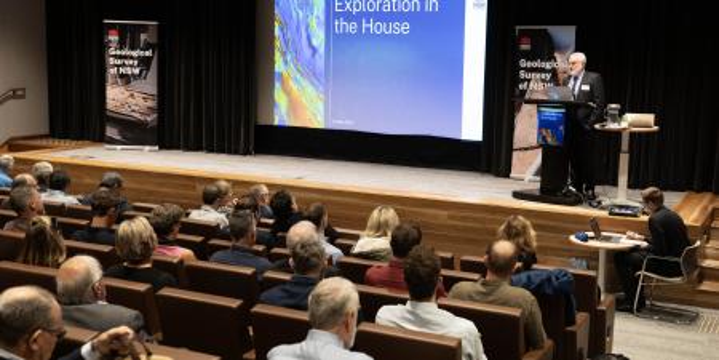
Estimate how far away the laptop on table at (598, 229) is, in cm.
681.4
